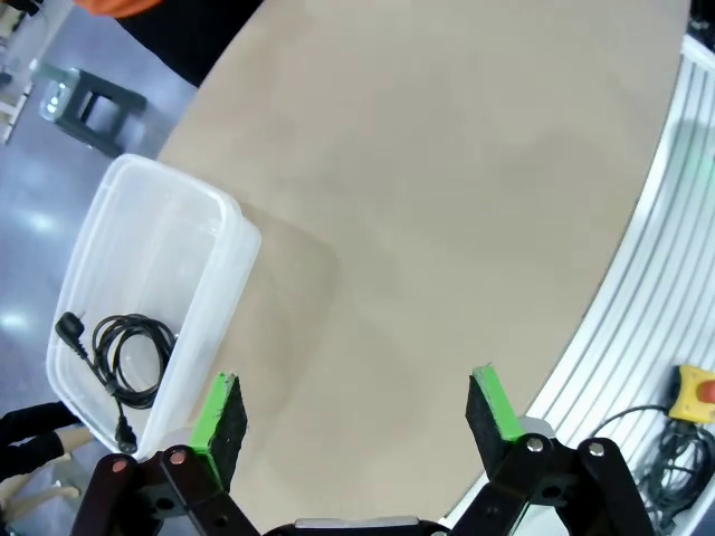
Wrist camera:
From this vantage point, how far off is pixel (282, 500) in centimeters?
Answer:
46.1
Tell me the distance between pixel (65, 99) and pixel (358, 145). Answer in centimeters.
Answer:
162.7
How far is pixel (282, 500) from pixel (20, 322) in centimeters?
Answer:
234.6
